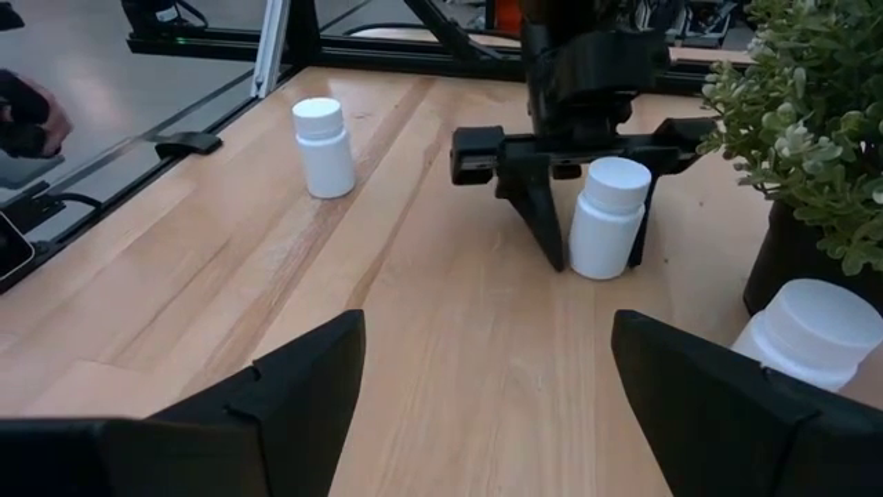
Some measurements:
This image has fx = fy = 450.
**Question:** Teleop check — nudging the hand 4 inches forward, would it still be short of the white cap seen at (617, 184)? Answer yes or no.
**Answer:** Yes

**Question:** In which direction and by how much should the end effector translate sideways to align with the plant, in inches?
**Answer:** right by 5.1

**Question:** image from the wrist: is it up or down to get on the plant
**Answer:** up

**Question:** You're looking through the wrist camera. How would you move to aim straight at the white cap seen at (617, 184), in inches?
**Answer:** right by 3.4, up by 0.1

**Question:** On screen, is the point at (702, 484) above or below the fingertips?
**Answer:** Below

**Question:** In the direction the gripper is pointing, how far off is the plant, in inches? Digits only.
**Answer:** 3.6

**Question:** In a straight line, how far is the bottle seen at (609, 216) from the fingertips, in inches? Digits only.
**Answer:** 7.0

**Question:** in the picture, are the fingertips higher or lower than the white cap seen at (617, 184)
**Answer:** Lower

